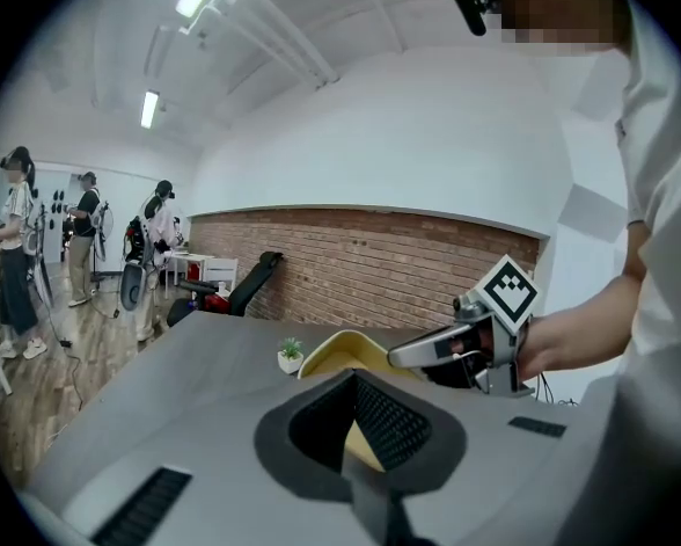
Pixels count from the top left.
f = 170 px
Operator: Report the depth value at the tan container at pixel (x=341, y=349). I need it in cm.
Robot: About 22 centimeters.
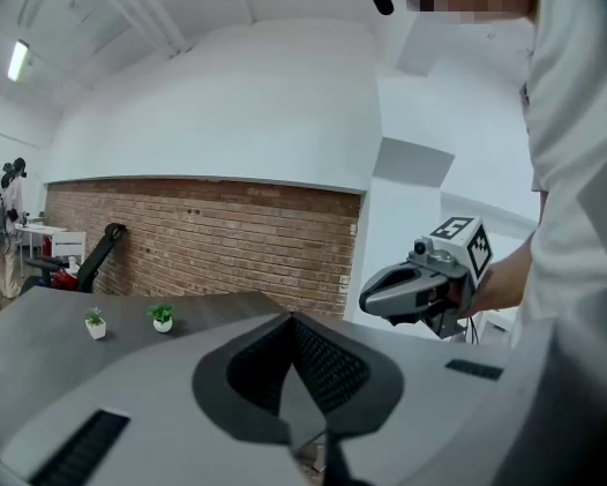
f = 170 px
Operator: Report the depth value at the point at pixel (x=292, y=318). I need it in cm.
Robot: About 11 centimeters.
